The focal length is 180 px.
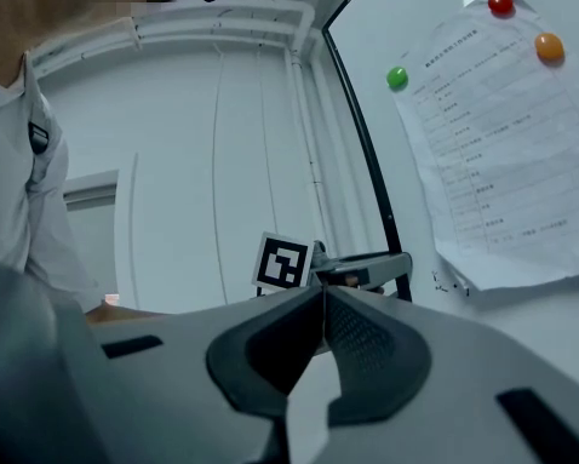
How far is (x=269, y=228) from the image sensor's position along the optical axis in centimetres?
96.6

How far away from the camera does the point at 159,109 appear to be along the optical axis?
0.922m

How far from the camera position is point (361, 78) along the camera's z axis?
8.61 inches

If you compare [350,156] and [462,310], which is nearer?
[462,310]

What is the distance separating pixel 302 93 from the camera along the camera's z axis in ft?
3.439

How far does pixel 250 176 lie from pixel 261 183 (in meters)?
0.073

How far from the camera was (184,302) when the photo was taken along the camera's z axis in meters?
0.861

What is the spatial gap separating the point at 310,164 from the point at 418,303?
3.107 feet

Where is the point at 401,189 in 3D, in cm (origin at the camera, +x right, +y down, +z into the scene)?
(14.4, -5.2, 20.3)

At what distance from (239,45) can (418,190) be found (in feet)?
5.934

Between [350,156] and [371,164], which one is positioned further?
[350,156]

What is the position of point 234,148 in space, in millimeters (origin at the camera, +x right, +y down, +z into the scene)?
(-330, -469, 981)

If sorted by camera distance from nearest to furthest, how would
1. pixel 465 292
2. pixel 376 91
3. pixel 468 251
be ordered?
pixel 468 251 → pixel 465 292 → pixel 376 91

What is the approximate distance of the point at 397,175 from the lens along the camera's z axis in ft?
0.667

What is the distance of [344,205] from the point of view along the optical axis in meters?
1.023

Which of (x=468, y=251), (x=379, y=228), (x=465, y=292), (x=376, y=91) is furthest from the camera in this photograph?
(x=379, y=228)

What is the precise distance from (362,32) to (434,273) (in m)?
0.403

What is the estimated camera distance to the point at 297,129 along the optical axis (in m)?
1.039

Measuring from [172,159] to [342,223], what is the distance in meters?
1.030

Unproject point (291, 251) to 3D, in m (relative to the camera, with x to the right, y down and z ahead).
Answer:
(0.002, 0.022, 0.211)

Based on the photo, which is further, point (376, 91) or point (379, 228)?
point (379, 228)

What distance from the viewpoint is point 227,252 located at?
922mm

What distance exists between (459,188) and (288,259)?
0.196 metres
